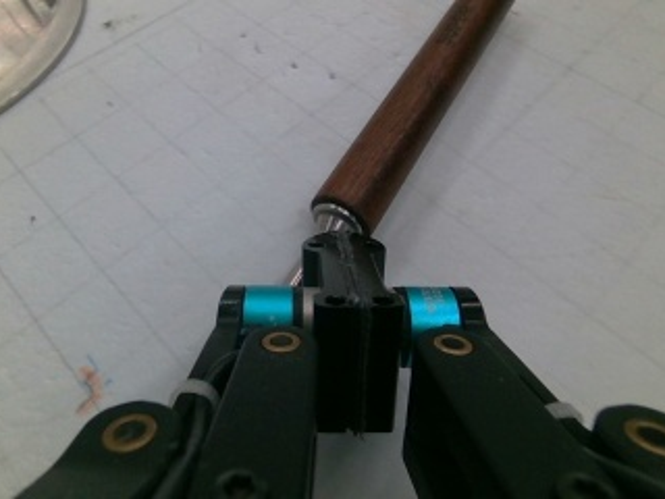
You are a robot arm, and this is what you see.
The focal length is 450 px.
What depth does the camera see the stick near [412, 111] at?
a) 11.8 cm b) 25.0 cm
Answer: a)
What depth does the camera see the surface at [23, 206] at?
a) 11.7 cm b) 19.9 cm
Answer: a)
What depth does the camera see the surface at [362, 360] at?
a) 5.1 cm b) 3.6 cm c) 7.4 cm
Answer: c)
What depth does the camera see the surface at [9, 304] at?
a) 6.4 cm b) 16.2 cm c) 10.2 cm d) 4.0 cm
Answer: c)
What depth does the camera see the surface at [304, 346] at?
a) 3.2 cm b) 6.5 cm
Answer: b)
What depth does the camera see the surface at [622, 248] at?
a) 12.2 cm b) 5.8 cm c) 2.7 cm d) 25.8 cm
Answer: a)
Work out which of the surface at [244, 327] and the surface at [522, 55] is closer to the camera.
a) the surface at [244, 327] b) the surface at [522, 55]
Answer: a)
